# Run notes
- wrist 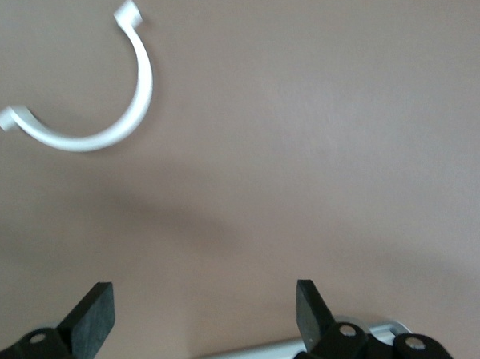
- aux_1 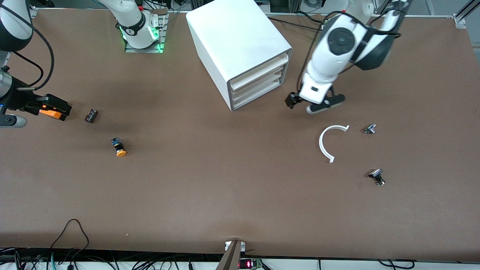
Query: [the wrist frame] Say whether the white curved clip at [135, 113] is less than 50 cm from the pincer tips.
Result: yep
